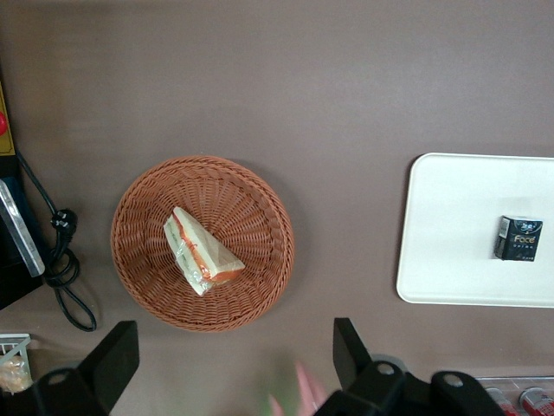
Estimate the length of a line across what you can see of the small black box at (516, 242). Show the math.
Physical size ≈ 7.3 cm
Edges: (513, 260), (522, 218)
Apparent size = √((522 − 513)² + (260 − 218)²) = 43 px
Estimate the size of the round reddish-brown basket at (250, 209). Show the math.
Physical size ≈ 29.0 cm
Edges: (111, 243), (293, 243)
Apparent size = 293 − 111 = 182 px
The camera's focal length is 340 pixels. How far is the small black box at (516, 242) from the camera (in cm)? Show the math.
Distance = focal length × physical size ÷ apparent size = 340 × 7.3 ÷ 43 = 57.7 cm
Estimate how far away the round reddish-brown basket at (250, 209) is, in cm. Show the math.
Distance = focal length × physical size ÷ apparent size = 340 × 29.0 ÷ 182 = 54.2 cm
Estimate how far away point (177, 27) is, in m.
0.516
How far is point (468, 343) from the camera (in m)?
0.627
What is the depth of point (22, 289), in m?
0.555
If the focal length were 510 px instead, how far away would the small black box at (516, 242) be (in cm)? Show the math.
Distance = focal length × physical size ÷ apparent size = 510 × 7.3 ÷ 43 = 86.6 cm
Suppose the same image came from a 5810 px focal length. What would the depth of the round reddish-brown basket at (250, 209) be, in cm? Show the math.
Distance = focal length × physical size ÷ apparent size = 5810 × 29.0 ÷ 182 = 925.8 cm
